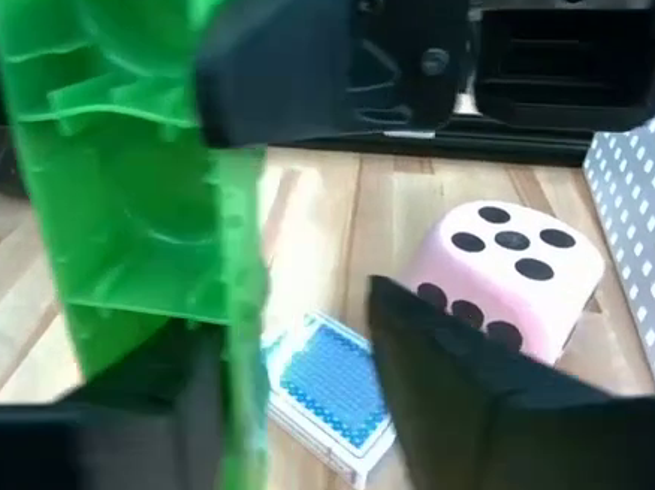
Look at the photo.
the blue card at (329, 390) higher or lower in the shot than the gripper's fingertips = lower
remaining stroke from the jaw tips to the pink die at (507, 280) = 4.2in
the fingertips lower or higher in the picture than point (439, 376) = higher
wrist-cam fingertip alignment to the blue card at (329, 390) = right: 0.9in and down: 4.4in
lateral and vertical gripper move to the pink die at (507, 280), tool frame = right: 4.0in and down: 1.9in
